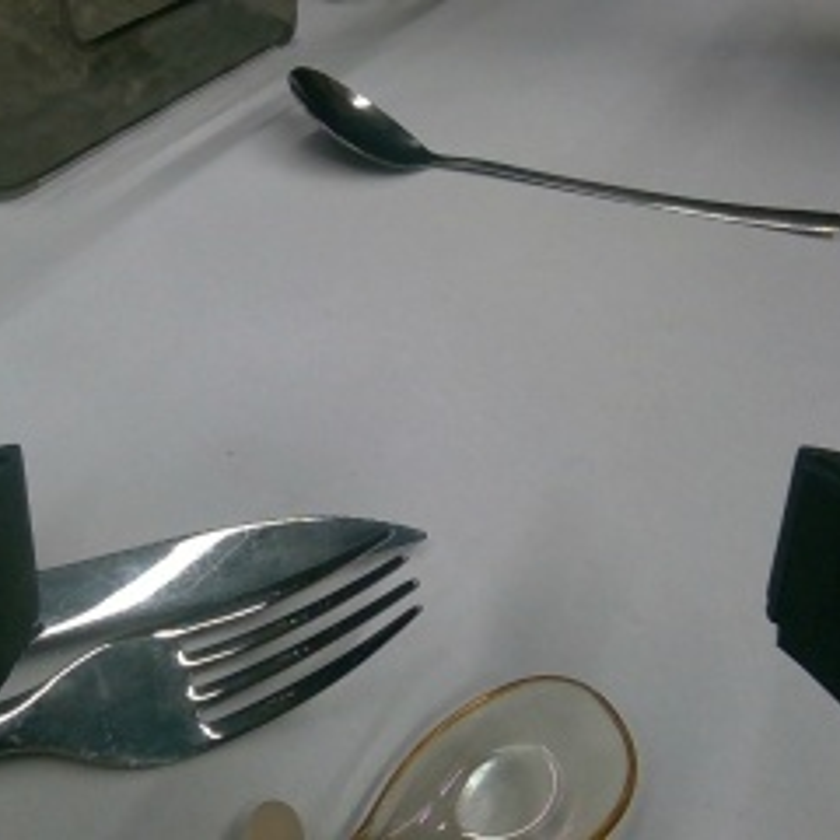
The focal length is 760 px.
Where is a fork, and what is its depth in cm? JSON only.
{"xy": [134, 708], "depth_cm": 12.6}
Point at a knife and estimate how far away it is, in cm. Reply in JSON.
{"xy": [113, 596], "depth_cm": 13.8}
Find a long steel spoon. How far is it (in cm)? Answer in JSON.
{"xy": [344, 113], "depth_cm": 23.3}
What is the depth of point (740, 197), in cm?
25.5
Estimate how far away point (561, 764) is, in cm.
13.0
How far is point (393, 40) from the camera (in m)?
0.305
